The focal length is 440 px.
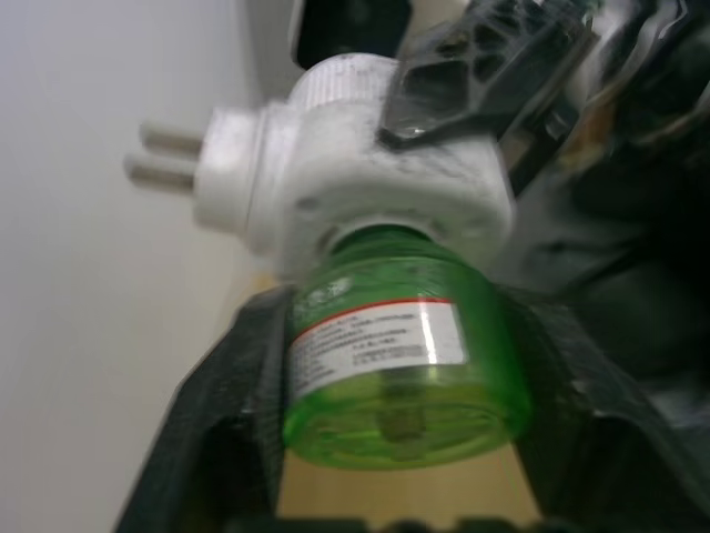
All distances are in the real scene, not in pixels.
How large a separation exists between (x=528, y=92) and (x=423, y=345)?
0.209 feet

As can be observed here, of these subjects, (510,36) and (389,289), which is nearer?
(389,289)

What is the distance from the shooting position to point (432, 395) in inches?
2.42

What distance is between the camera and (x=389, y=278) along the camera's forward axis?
0.069m

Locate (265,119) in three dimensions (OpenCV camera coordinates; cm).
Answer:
(-1.8, -3.0, 9.1)

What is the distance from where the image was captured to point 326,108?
0.089 meters

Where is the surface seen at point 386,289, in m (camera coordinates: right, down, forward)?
(0.005, 0.004, 0.069)

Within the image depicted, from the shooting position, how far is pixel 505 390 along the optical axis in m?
0.065

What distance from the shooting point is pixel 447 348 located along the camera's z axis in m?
0.064

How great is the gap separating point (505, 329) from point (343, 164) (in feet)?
0.130

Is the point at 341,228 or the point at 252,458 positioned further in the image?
the point at 341,228

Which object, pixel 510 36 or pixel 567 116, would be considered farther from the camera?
pixel 567 116

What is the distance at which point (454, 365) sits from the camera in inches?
2.47

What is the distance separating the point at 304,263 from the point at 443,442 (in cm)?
4.5

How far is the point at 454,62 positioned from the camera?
0.090 meters

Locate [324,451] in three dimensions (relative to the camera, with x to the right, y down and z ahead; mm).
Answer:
(-5, 32, 76)

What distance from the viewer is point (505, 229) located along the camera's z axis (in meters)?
0.091

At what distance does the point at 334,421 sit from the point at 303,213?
3.8cm

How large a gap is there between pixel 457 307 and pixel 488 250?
32mm

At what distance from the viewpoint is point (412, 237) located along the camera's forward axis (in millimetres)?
89

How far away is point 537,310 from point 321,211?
42mm

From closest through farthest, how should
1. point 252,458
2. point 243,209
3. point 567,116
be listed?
point 252,458, point 243,209, point 567,116

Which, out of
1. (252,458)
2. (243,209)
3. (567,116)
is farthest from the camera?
(567,116)
